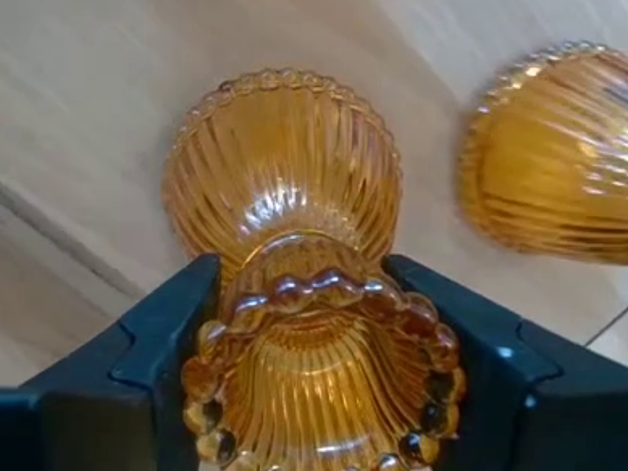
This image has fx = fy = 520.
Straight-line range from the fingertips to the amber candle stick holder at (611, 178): 8.3 cm.
